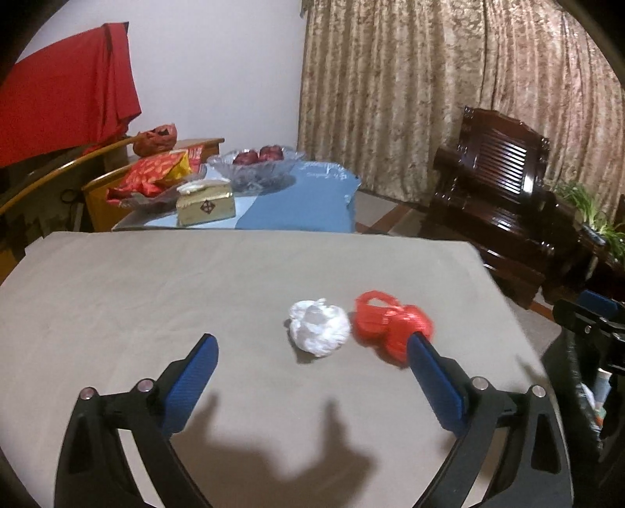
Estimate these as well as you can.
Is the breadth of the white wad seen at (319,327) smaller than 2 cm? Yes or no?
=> No.
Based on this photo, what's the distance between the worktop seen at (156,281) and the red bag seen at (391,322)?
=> 31.3 cm.
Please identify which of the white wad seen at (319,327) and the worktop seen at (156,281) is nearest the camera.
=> The white wad.
